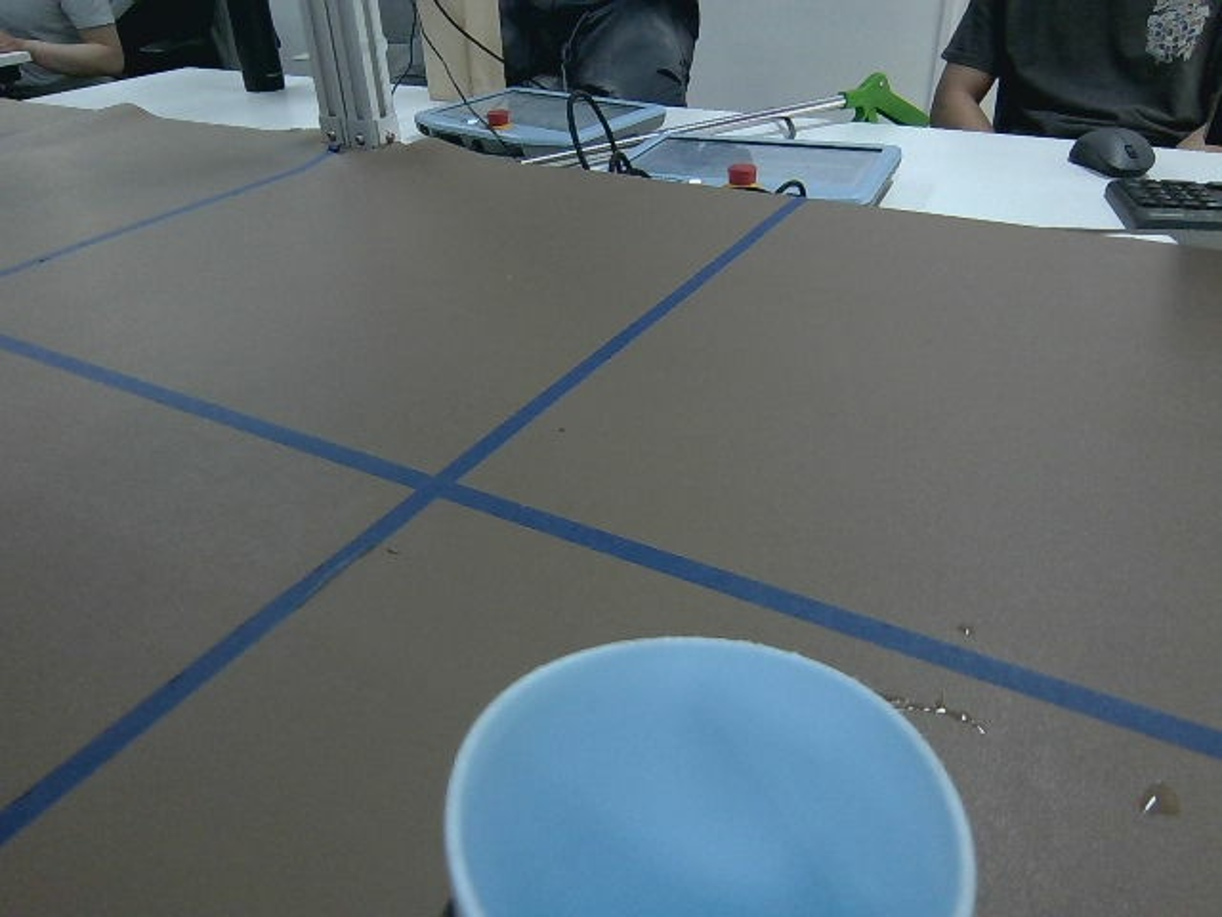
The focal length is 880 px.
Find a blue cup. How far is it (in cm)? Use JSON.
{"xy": [669, 774], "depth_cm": 15.6}
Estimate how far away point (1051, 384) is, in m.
0.388
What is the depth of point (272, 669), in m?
0.260
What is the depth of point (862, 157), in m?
0.960
